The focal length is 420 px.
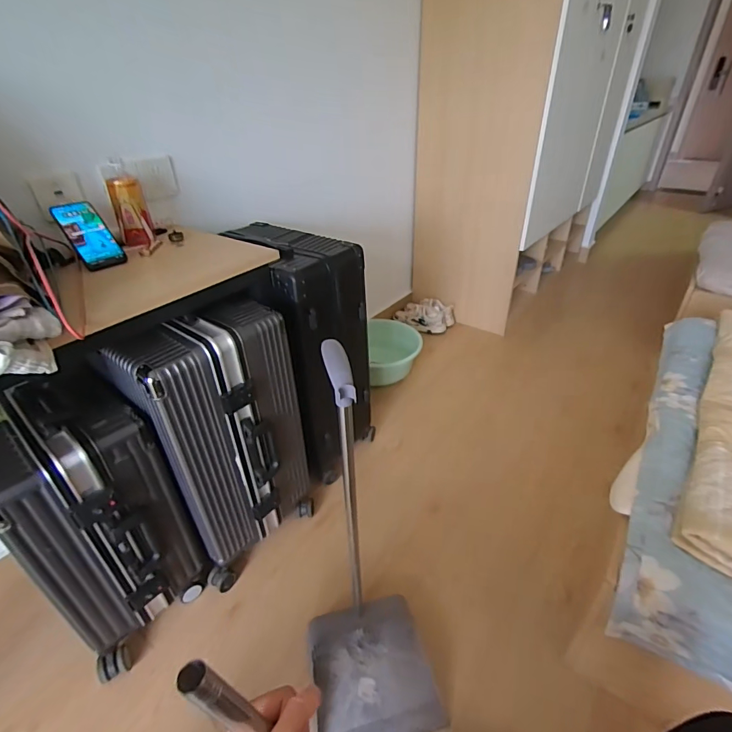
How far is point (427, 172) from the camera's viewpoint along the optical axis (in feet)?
5.921

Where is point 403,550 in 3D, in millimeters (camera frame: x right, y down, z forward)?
(98, 481, 1087)

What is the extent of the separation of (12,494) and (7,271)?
32.0 cm

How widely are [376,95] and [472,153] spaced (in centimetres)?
44.0

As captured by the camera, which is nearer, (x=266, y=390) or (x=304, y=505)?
(x=266, y=390)

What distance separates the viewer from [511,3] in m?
1.366

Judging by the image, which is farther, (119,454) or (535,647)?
(535,647)

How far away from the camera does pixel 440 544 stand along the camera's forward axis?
1125mm

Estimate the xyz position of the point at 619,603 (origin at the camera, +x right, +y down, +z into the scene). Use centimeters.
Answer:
(42.6, 40.0, 70.1)

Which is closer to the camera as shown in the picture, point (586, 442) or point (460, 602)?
point (460, 602)

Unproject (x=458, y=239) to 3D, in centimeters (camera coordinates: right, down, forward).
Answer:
(41.2, -56.5, 186.6)

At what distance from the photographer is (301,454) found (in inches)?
41.36

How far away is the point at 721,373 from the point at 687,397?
12.0cm

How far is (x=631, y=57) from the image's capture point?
6.909 feet

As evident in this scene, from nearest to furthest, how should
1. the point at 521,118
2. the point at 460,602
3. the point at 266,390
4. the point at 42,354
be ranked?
the point at 42,354
the point at 266,390
the point at 460,602
the point at 521,118

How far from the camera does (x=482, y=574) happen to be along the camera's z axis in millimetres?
1046

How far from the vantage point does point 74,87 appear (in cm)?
87.1

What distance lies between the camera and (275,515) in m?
1.038

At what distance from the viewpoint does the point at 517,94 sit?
1.487m

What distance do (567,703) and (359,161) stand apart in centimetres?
180.9

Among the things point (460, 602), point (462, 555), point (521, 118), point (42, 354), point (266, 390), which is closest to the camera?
point (42, 354)

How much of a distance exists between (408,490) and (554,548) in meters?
0.412

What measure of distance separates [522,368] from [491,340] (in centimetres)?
20.7
